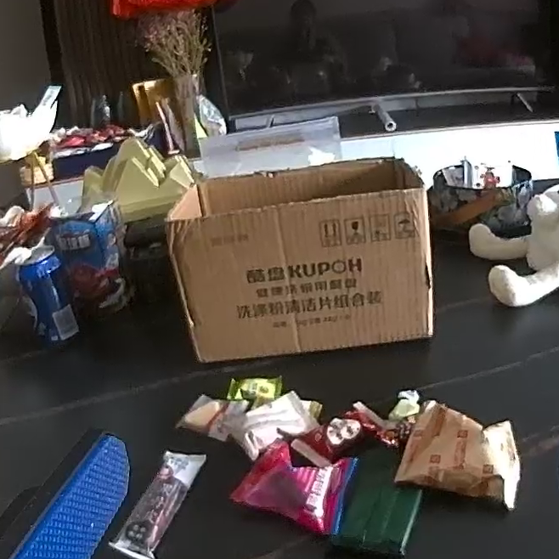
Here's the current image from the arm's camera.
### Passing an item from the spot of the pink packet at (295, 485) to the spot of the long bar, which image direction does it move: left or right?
left

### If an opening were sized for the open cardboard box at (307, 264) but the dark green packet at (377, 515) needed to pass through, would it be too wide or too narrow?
too wide

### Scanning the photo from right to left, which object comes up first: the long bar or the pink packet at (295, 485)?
the pink packet

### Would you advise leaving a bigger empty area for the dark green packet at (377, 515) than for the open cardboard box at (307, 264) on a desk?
no

